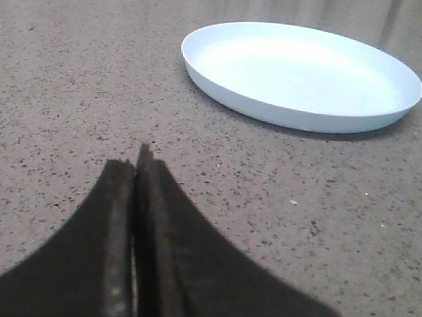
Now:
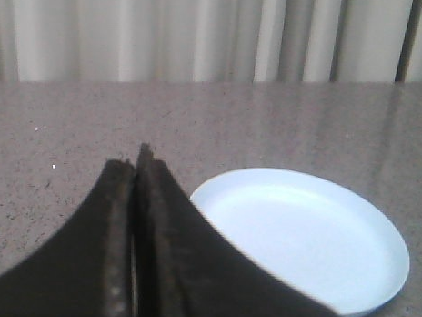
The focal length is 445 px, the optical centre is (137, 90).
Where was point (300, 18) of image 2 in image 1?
out of view
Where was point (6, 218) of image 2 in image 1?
out of view
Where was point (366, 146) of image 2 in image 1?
[370, 26]
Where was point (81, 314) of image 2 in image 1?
on the gripper
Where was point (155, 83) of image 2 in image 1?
out of view
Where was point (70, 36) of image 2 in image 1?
out of view
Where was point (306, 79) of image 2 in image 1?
out of view
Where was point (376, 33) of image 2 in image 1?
out of view
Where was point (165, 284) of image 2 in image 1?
on the gripper
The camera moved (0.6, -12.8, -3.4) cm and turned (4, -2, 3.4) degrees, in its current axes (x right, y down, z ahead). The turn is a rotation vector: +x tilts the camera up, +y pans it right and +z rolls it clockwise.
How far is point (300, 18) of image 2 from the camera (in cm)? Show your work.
In image 1: out of view, so can't triangulate
Depth ≈ 76.3 cm
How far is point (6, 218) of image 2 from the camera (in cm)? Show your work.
In image 1: out of view, so can't triangulate
Depth ≈ 43.7 cm
